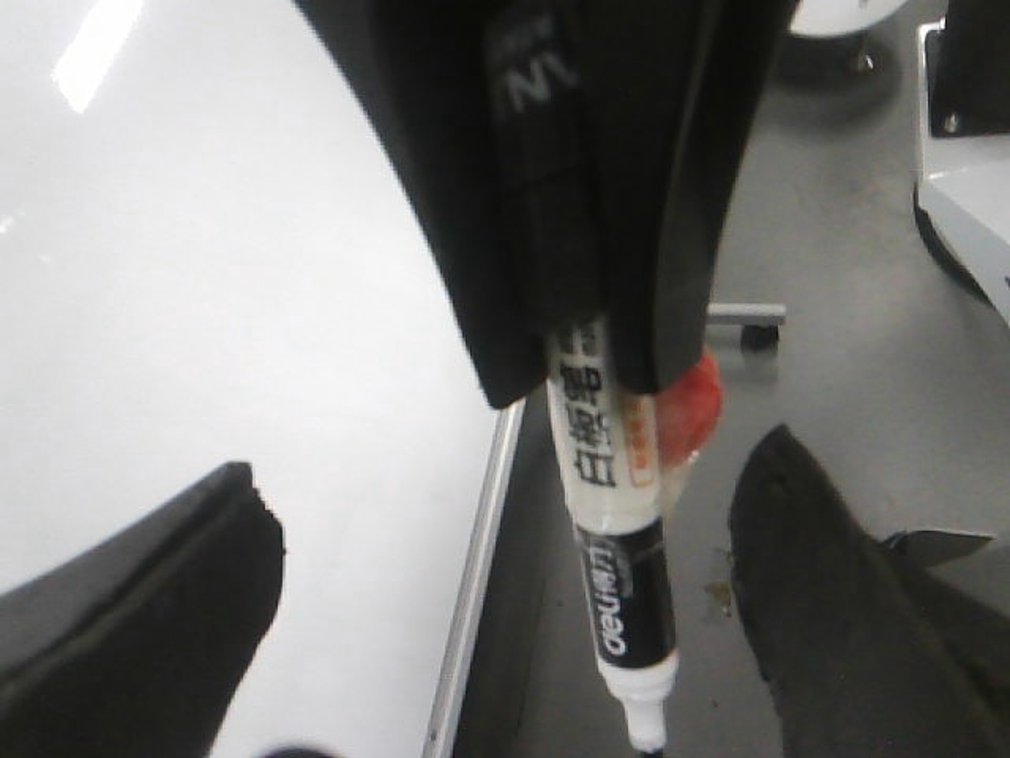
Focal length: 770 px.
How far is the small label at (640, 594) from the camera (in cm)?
12.2
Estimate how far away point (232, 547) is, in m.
0.100
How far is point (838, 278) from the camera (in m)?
1.224
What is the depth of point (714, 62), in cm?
8.5
